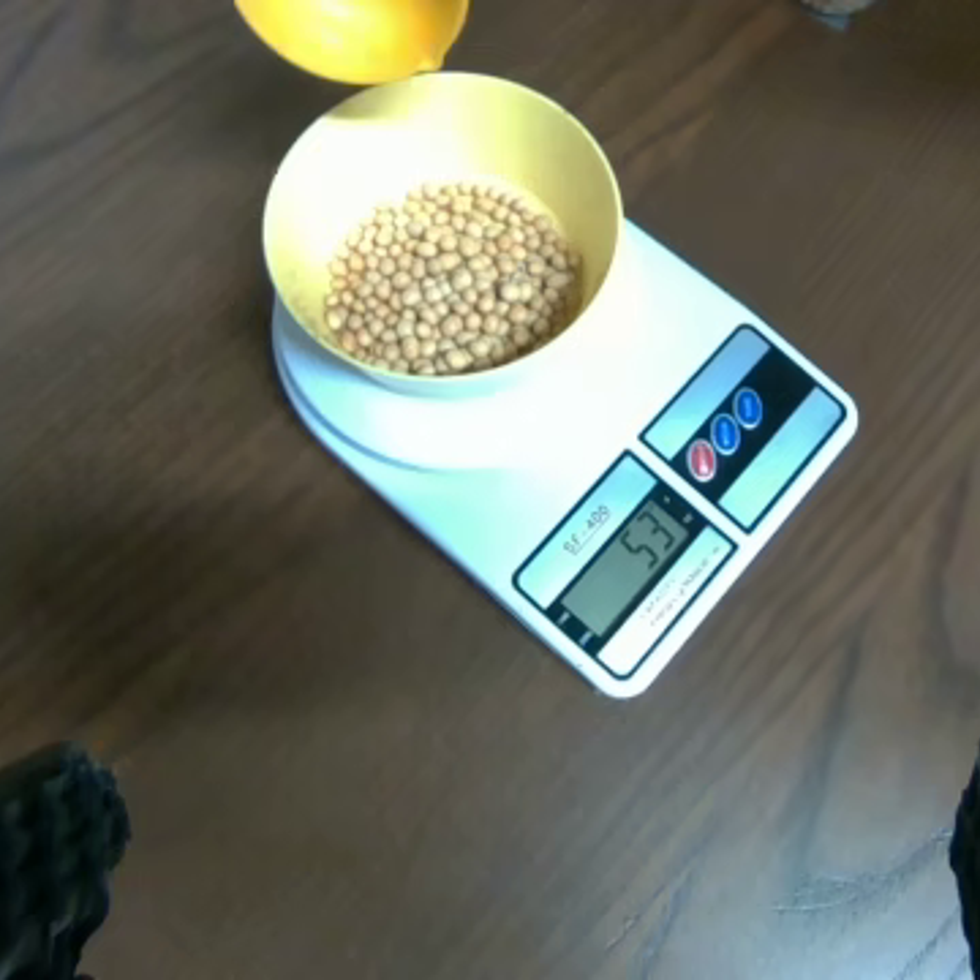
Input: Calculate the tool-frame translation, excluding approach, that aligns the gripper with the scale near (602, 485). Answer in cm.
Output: right: 2.1 cm, down: 7.0 cm
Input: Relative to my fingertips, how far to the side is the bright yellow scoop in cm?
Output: left: 5.4 cm
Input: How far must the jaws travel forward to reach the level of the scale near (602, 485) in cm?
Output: 22.4 cm
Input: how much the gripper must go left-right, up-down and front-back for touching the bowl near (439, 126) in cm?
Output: left: 3.9 cm, up: 5.0 cm, forward: 27.6 cm
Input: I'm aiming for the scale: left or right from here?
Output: right
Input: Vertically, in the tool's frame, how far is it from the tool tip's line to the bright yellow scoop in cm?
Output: up: 7.7 cm
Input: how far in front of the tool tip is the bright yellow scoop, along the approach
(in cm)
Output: 21.3 cm
